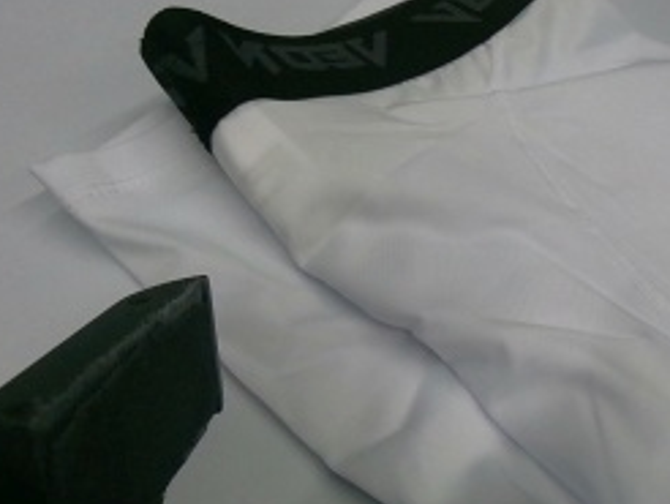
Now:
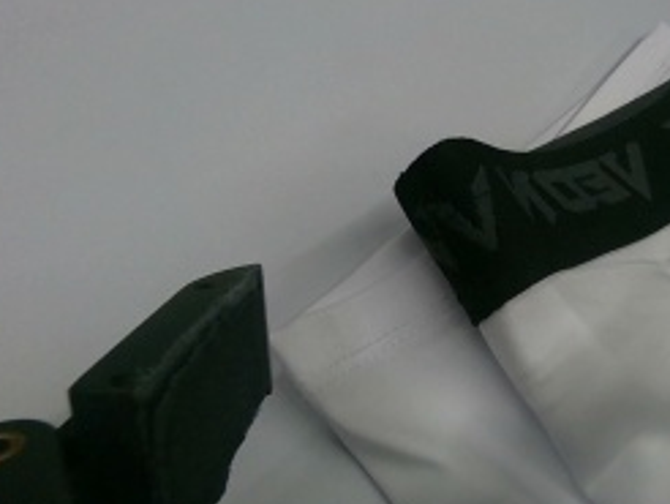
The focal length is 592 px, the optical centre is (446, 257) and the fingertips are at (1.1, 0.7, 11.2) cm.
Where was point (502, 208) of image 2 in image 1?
[214, 53]
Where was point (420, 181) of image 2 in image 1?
[154, 42]
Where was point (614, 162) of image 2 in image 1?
[359, 44]
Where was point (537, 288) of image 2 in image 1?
[243, 109]
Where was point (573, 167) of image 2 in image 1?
[316, 46]
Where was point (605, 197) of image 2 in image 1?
[339, 64]
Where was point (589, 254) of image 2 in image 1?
[304, 94]
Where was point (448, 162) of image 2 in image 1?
[172, 24]
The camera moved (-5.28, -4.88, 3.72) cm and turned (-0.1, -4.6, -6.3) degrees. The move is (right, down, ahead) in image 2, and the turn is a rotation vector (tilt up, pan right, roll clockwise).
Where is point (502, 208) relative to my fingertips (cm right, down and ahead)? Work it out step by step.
Match in image 1: (214, 53)
Lens distortion: small
Corrected for the turn = (214, 53) rotated by (0.1, 4.6, 6.3) degrees = (290, 36)
Shift in x = 290 - 502 = -212 px
Pixels from centre = 290 - 446 = -156 px
Depth = (focal length * move right - pixels from centre * move ahead) / shift = (592 * (-5.28) - (-156) * 3.72) / (-212) = (-3125.76 - (-580.32)) / (-212) = -2545.44 / (-212) = 12.0 cm
Right of the camera = (x - centre x) * depth / focal length = (502 - 446) * 12.0 / 592 = 1.1 cm
Down from the camera = (y - centre y) * depth / focal length = (208 - 257) * 12.0 / 592 = -1.0 cm
From the fingertips = (right, down, depth) - fingertips = (1.1, -1.0, 12.0) - (1.1, 0.7, 11.2) = (0.0, -1.7, 0.8) cm
Between the fingers? maybe
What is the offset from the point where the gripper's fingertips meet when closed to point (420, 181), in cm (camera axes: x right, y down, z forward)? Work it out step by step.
Match in image 1: (154, 42)
Lens distortion: small
Corrected for the turn = (154, 42) rotated by (0.1, 4.6, 6.3) degrees = (235, 21)
Shift in x = 235 - 420 = -185 px
Pixels from centre = 235 - 446 = -211 px
Depth = (focal length * move right - pixels from centre * move ahead) / shift = (592 * (-5.28) - (-211) * 3.72) / (-185) = (-3125.76 - (-784.92)) / (-185) = -2340.84 / (-185) = 12.7 cm
Right of the camera = (x - centre x) * depth / focal length = (420 - 446) * 12.7 / 592 = -0.6 cm
Down from the camera = (y - centre y) * depth / focal length = (181 - 257) * 12.7 / 592 = -1.6 cm
From the fingertips = (right, down, depth) - fingertips = (-0.6, -1.6, 12.7) - (1.1, 0.7, 11.2) = (-1.7, -2.3, 1.5) cm
Between the fingers? no
